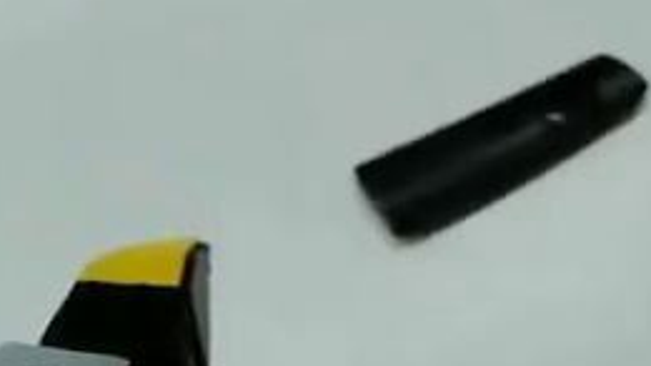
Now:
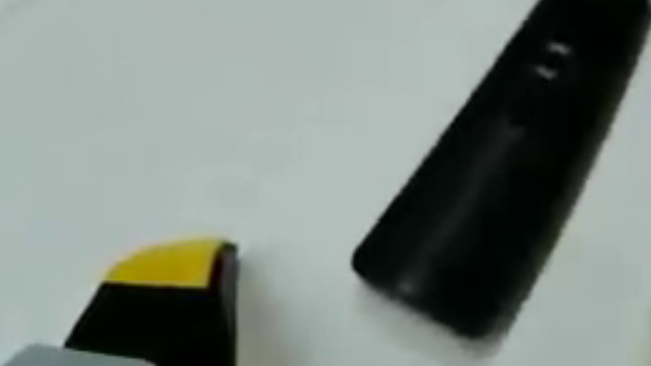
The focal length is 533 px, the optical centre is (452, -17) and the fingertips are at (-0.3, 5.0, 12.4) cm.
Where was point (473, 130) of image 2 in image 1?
[475, 130]
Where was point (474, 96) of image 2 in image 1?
[489, 110]
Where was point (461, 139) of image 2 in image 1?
[471, 128]
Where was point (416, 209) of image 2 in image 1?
[416, 159]
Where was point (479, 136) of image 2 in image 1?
[486, 133]
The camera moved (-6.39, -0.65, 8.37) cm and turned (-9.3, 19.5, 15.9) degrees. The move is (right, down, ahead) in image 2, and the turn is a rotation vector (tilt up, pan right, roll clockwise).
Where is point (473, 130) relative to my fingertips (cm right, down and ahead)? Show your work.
Match in image 1: (475, 130)
Lens distortion: small
Corrected for the turn = (475, 130) rotated by (9.3, -19.5, -15.9) degrees = (321, 57)
Parallax in x = 321 − 473 = -152 px
Pixels from centre = 321 − 452 = -131 px
Depth = (focal length × move right − pixels from centre × move ahead) ÷ parallax = (533 × (-6.39) − (-131) × 8.37) ÷ (-152) = (-3405.87 − (-1096.47)) ÷ (-152) = -2309.4 ÷ (-152) = 15.2 cm
Right of the camera = (x − centre x) × depth ÷ focal length = (473 − 452) × 15.2 ÷ 533 = 0.6 cm
Down from the camera = (y − centre y) × depth ÷ focal length = (130 − (-17)) × 15.2 ÷ 533 = 4.2 cm
Offset = (right, down, depth) − fingertips = (0.6, 4.2, 15.2) − (-0.3, 5.0, 12.4) = (0.9, -0.8, 2.8) cm
Between the fingers? no
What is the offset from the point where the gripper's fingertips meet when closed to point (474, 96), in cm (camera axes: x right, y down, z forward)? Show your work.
Match in image 1: (489, 110)
Lens distortion: small
Corrected for the turn = (489, 110) rotated by (9.3, -19.5, -15.9) degrees = (329, 34)
Parallax in x = 329 − 474 = -145 px
Pixels from centre = 329 − 452 = -123 px
Depth = (focal length × move right − pixels from centre × move ahead) ÷ parallax = (533 × (-6.39) − (-123) × 8.37) ÷ (-145) = (-3405.87 − (-1029.51)) ÷ (-145) = -2376.36 ÷ (-145) = 16.4 cm
Right of the camera = (x − centre x) × depth ÷ focal length = (474 − 452) × 16.4 ÷ 533 = 0.7 cm
Down from the camera = (y − centre y) × depth ÷ focal length = (96 − (-17)) × 16.4 ÷ 533 = 3.5 cm
Offset = (right, down, depth) − fingertips = (0.7, 3.5, 16.4) − (-0.3, 5.0, 12.4) = (1.0, -1.5, 4.0) cm
Between the fingers? no
